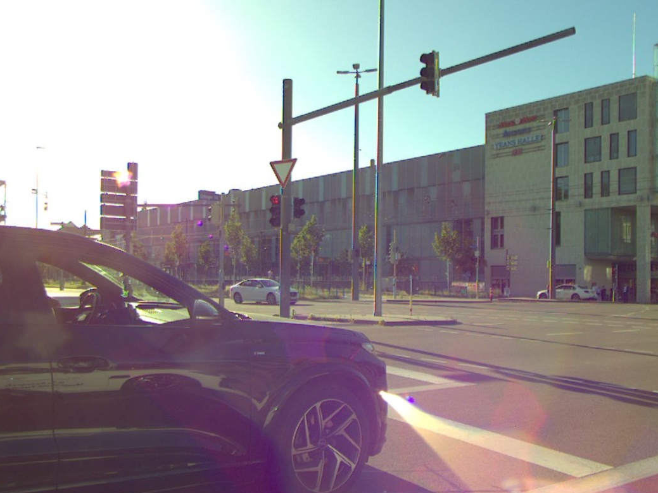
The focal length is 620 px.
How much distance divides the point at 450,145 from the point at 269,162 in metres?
67.3

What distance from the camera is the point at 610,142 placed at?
66.8 metres

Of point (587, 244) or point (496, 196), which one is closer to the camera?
point (587, 244)

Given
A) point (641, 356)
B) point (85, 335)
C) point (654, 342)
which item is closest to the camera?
point (85, 335)

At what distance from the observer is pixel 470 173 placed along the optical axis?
7856 cm

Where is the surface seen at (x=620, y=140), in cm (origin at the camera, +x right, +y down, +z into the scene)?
(2849, -1001, 6592)

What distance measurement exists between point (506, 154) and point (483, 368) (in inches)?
2709

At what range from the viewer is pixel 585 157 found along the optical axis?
224ft

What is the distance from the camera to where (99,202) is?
3149 cm

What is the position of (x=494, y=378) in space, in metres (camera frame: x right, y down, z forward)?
(2.18, 1.70, 8.64)

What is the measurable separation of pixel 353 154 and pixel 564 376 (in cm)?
3328

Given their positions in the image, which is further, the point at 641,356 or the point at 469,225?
the point at 469,225

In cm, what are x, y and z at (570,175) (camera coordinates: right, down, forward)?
(2505, -707, 6939)

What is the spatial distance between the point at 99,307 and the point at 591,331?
14147 millimetres

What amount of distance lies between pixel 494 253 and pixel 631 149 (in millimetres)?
17544

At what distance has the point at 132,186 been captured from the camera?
3237 cm

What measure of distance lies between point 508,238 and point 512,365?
66700mm

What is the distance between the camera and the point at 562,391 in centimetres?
795

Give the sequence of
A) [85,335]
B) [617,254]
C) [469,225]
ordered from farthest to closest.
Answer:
1. [469,225]
2. [617,254]
3. [85,335]

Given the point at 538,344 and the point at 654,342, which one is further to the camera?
the point at 654,342

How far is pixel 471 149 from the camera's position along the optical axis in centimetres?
7860

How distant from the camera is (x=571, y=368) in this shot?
32.0ft

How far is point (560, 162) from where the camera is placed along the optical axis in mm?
70254
